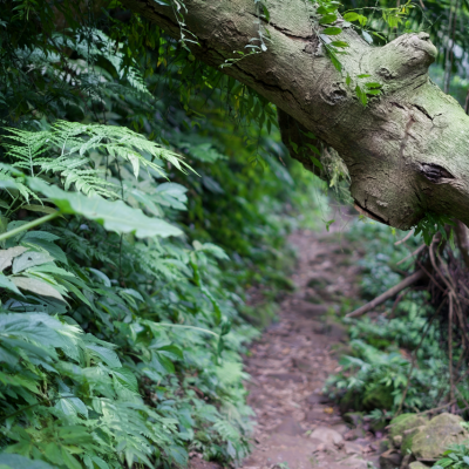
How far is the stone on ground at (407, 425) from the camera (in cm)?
353.9
